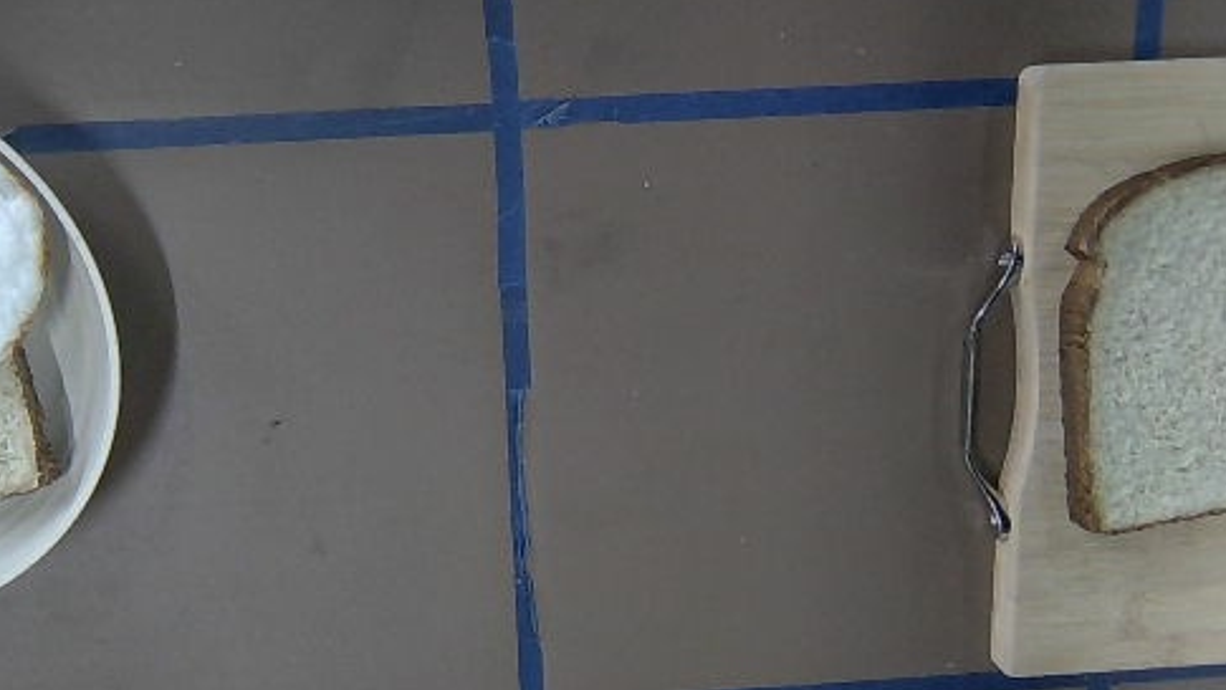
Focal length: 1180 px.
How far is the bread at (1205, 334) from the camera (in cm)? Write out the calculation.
Actual size ≈ 13.3 cm
Opposite edges: (1194, 157), (1216, 510)
Apparent size = sqrt((1216 - 1194)^2 + (510 - 157)^2) = 354 px
Depth = focal length * actual size / apparent size = 1180 * 13.3 / 354 = 44.3 cm
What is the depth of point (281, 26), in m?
0.413
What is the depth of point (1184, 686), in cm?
49.3
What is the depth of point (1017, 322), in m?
0.447
